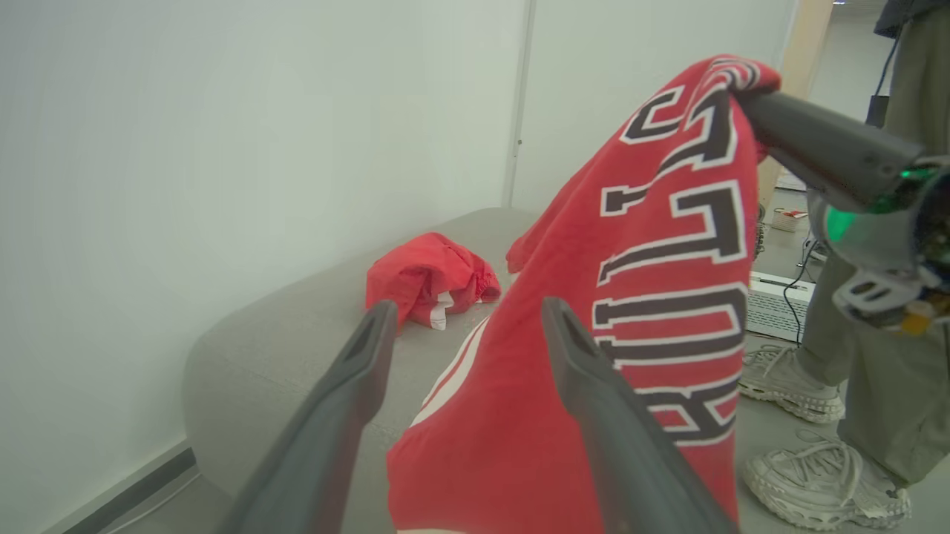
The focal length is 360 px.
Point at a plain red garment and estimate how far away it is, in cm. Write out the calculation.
Position in the image: (430, 275)
Edge pixels: (405, 244), (445, 317)
Size in the image = √((445 - 405)² + (317 - 244)²) = 83 px
Real size ≈ 10.7 cm
Distance from the camera = focal length × real size / size in the image = 360 × 10.7 / 83 = 46.4 cm
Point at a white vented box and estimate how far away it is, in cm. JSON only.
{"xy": [770, 314], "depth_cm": 116.2}
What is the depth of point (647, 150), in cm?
14.6
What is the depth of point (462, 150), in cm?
130.8
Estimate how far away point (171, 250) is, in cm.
55.1
